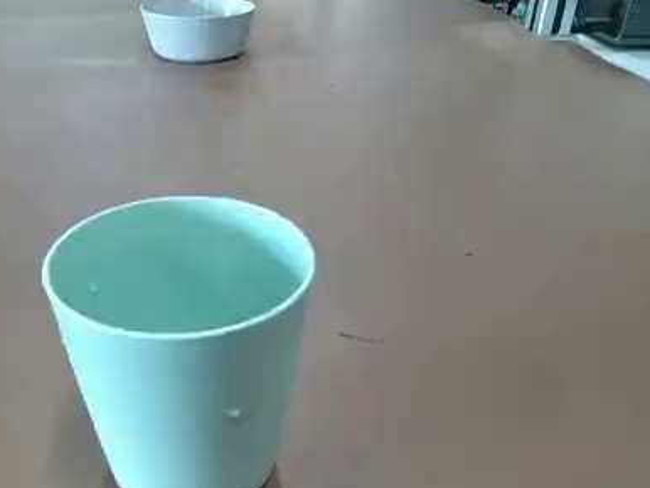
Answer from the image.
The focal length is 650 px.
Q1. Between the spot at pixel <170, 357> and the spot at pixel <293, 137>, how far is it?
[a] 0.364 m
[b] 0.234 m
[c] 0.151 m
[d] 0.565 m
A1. a

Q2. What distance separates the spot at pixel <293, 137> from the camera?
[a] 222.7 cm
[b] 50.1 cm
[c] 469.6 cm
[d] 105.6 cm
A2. b

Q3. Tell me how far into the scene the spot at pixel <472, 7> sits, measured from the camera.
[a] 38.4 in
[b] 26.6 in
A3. a

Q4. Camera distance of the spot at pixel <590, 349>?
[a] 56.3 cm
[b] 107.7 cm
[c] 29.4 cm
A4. c

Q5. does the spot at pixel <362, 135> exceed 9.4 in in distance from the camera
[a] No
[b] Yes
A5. b

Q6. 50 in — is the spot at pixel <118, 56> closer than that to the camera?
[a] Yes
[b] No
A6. a

